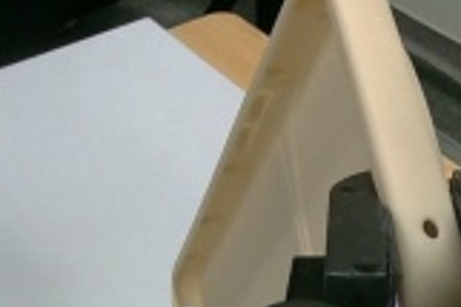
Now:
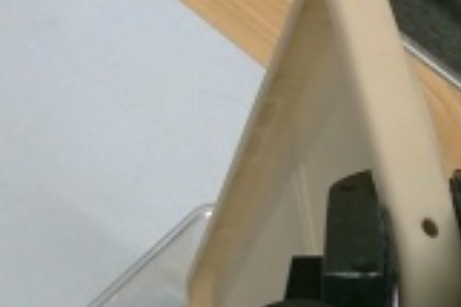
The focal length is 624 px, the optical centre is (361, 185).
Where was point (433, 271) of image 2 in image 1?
moved
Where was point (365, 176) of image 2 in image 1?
on the gripper
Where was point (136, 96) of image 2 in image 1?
out of view
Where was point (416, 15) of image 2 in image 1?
out of view
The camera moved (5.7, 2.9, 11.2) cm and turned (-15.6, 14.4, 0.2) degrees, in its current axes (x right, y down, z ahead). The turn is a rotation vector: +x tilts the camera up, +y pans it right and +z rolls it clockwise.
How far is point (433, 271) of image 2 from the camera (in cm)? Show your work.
Same point in image 1: it moved, so can't triangulate
Depth ~ 8.8 cm
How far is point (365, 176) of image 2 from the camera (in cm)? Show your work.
Same point in image 1: it moves with the camera, so can't triangulate
Depth ~ 10.7 cm
